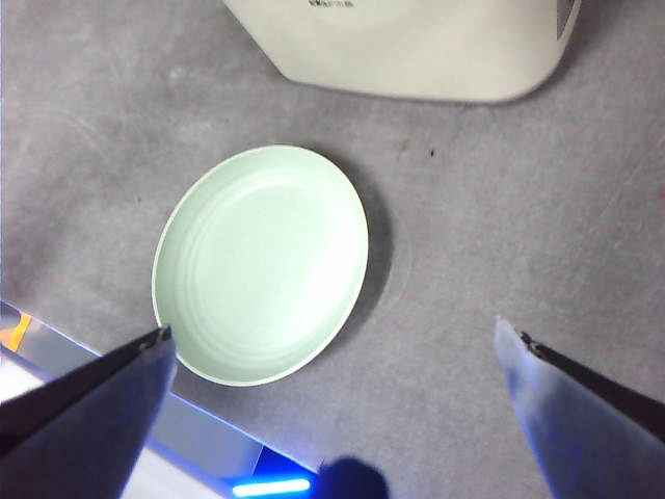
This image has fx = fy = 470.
Query: Is the target, the toaster, left or right of where the fingers are? Reply in plain English.
Result: Hmm, right.
Query: In the hand cam, gripper up or down to aim squarely at the toaster? Reply in plain English.
Result: Up, toward the toaster.
Query: Exercise: find the lateral displacement from the fingertips to the plate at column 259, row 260. Reply in plain English.
Result: It comes to 0.068 metres left.
Query: Give me the range from the camera to the plate. Reply in plain English.
Result: That's 0.395 metres.
Query: What's the along-axis gap between the gripper tips and the toaster? Reply in plain English.
Result: Approximately 0.223 metres.
